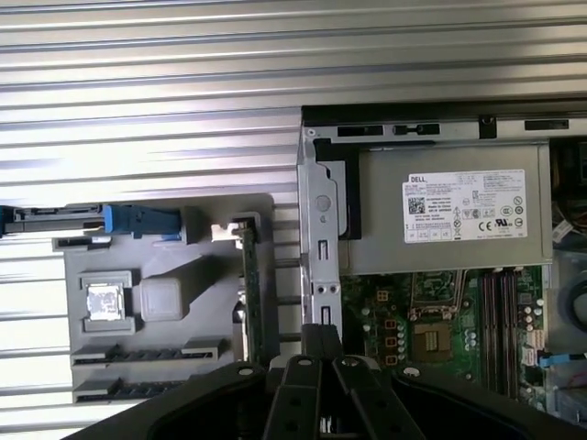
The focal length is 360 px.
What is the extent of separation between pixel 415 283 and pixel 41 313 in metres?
0.388

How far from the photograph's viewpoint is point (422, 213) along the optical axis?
0.223 metres

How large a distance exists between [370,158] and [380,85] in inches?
7.44

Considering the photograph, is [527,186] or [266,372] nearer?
[266,372]

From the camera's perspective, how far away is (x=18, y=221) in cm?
22.3

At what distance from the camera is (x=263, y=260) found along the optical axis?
1.231 feet

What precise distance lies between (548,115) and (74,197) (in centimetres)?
41.6

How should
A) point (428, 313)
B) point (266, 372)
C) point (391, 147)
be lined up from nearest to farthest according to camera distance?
point (266, 372) < point (391, 147) < point (428, 313)

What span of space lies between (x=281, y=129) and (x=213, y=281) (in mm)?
171

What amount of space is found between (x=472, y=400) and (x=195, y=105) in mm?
362

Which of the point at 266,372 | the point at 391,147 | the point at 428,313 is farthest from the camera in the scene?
the point at 428,313

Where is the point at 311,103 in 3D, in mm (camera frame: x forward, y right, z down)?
(376, 18, -125)

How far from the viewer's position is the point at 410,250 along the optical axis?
0.731ft

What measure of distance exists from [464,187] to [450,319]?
0.639 ft

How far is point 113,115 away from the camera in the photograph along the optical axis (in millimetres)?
376

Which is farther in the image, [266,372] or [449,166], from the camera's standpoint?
[449,166]

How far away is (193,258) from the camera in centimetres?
37.0

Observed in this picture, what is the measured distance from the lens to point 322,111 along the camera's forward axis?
209 mm

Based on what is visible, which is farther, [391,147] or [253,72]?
[253,72]

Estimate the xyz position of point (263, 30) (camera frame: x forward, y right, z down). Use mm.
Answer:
(374, -31, -201)

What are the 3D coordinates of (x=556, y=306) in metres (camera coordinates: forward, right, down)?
(0.383, 0.280, 0.088)

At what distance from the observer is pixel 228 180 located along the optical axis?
1.237ft

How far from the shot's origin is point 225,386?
0.322ft
